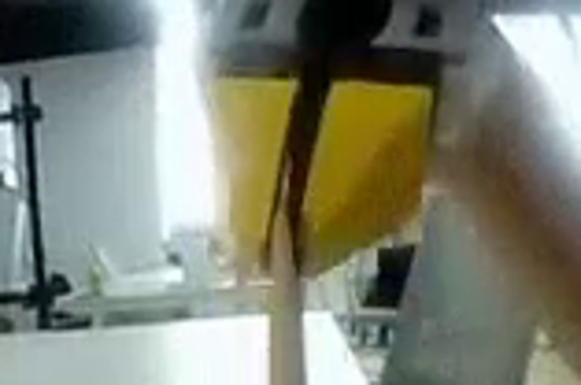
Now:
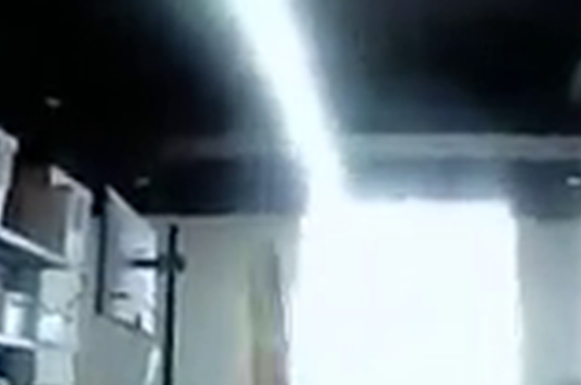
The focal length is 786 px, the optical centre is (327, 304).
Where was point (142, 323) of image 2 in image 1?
[4, 180]
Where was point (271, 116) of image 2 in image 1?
out of view
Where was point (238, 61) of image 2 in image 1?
out of view
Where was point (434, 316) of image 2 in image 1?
hidden
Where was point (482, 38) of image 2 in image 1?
out of view
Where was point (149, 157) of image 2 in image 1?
out of view
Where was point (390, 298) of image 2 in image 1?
hidden
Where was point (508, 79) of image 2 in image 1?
out of view
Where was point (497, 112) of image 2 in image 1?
out of view
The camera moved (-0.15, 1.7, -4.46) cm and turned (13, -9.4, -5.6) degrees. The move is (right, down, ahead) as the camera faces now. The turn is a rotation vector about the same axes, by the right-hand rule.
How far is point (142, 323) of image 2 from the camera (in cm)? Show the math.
Same point in image 1: (4, 180)
Lens distortion: too large to triangulate
Depth by eye: about 237.1 cm
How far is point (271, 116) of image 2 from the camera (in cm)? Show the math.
Same point in image 1: out of view, so can't triangulate
Depth by eye: about 462.8 cm
